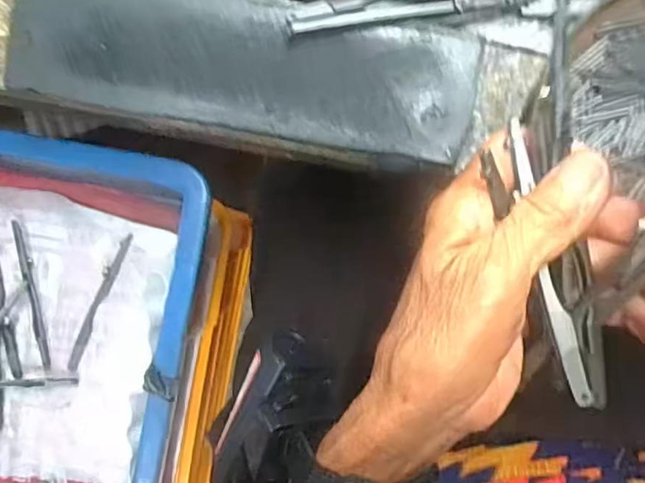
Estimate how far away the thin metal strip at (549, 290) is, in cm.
20.2
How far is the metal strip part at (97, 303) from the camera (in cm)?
39.3
